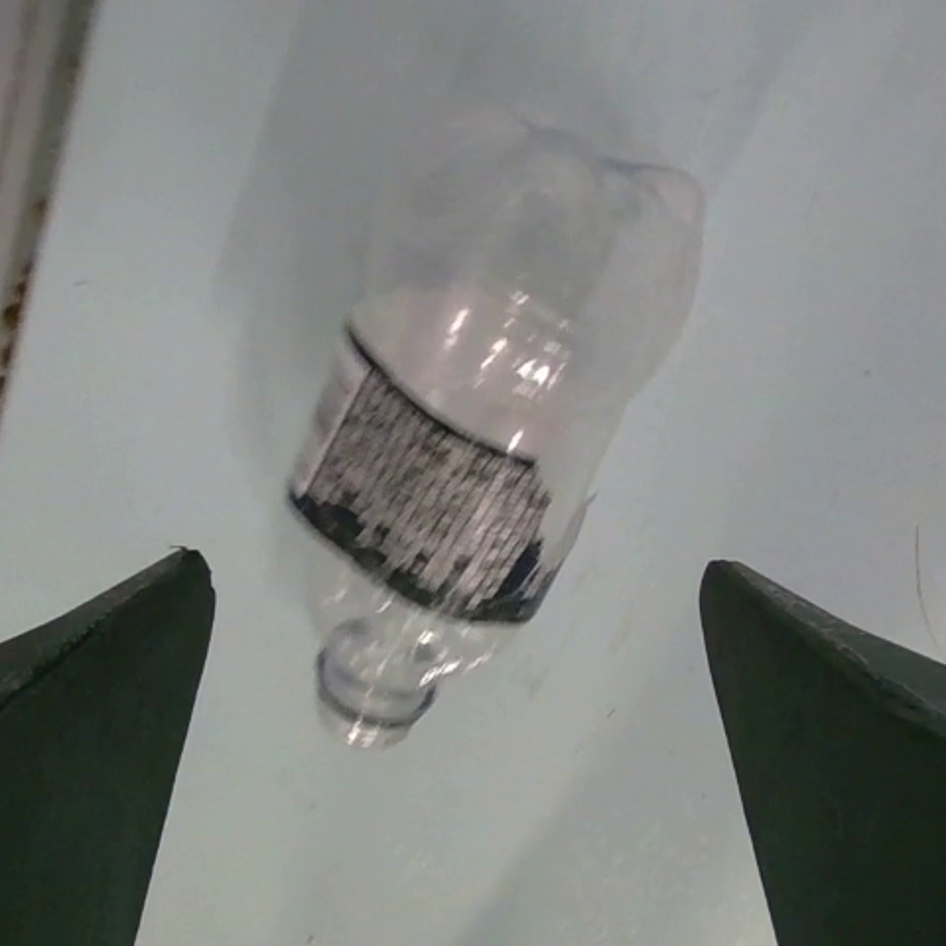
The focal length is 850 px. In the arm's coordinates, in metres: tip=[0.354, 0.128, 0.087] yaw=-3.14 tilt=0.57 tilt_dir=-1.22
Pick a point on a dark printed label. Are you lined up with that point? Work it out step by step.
Dark printed label: at (412, 493)
Going straight down, the gripper lands at: (470, 532)
Error right in the image ≈ -0.012 m
Error up in the image ≈ 0.008 m
Image right, in the arm's axes = (cos(yaw), sin(yaw)) = (cos(-3.14), sin(-3.14)) = (-1.000, -0.002)
Image up, in the arm's axes = (-sin(yaw), cos(yaw)) = (0.002, -1.000)
Move = error right · image right + error up · image up = -0.012 · (-1.000, -0.002) + 0.008 · (0.002, -1.000) = (0.012, -0.008) m
Goal = tip + move = (0.354, 0.128) + (0.012, -0.008) = (0.366, 0.120) m
Distance to move = √(0.012² + (-0.008)²) = 0.014 m
Lined up (within 0.02 m)? 0.014 < 0.02, so yes
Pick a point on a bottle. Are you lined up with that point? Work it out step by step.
Bottle: at (517, 316)
Going straight down, the gripper lands at: (470, 532)
Error right in the image ≈ 0.006 m
Error up in the image ≈ 0.041 m
Image right, in the arm's axes = (cos(yaw), sin(yaw)) = (cos(-3.14), sin(-3.14)) = (-1.000, -0.002)
Image up, in the arm's axes = (-sin(yaw), cos(yaw)) = (0.002, -1.000)
Move = error right · image right + error up · image up = 0.006 · (-1.000, -0.002) + 0.041 · (0.002, -1.000) = (-0.006, -0.041) m
Goal = tip + move = (0.354, 0.128) + (-0.006, -0.041) = (0.348, 0.087) m
Distance to move = √((-0.006)² + (-0.041)²) = 0.041 m
Lined up (within 0.02 m)? 0.041 ≥ 0.02, so no
